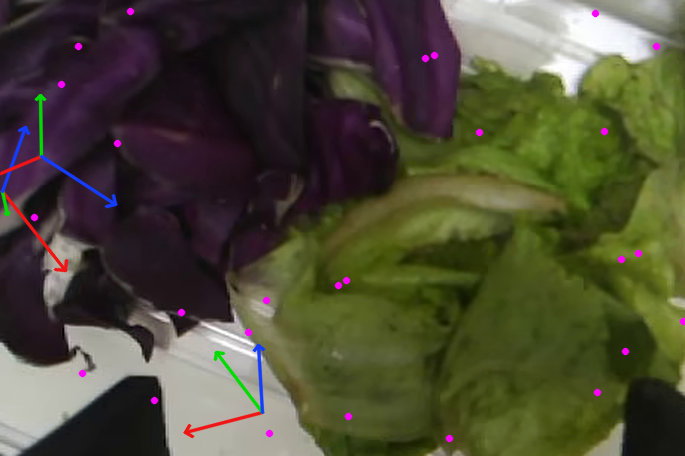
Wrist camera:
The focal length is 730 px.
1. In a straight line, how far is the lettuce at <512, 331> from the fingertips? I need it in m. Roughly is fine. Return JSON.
{"estimate_m": 0.04}
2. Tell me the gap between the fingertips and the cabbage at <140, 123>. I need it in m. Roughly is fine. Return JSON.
{"estimate_m": 0.08}
